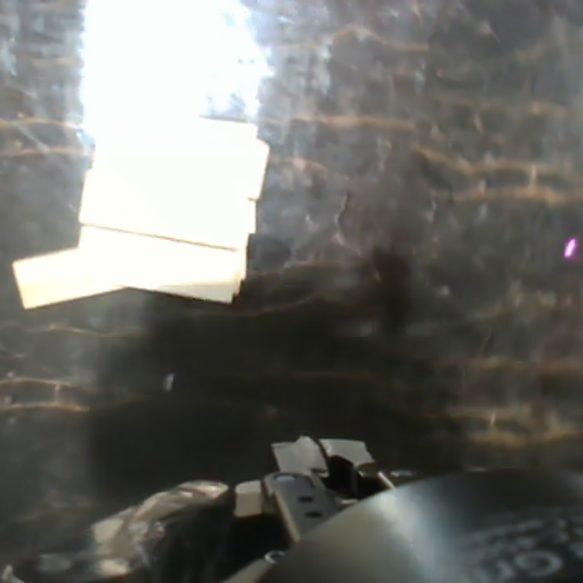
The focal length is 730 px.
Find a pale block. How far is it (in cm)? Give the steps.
Location: (59, 276)
Opposite edges: (60, 251), (70, 298)
Size in the image = √((70 − 60)² + (298 − 251)²) = 48 px
True size ≈ 2.5 cm
Distance = focal length × true size ÷ size in the image = 730 × 2.5 ÷ 48 = 38.0 cm
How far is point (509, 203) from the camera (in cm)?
41.4
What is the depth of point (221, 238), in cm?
34.4
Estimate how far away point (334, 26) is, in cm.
39.7
